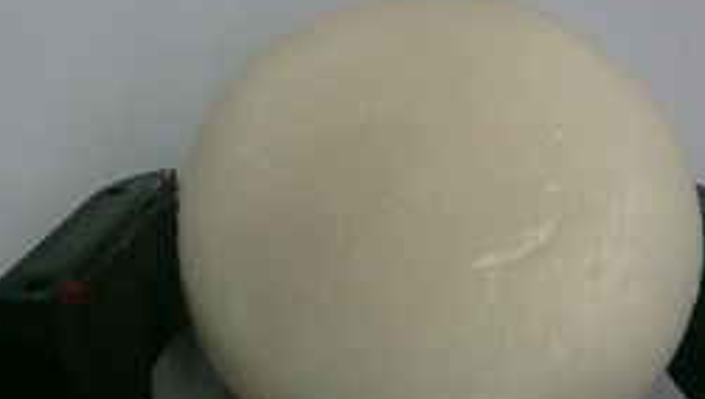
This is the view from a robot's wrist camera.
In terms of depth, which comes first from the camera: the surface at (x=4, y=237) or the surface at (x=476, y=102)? the surface at (x=476, y=102)
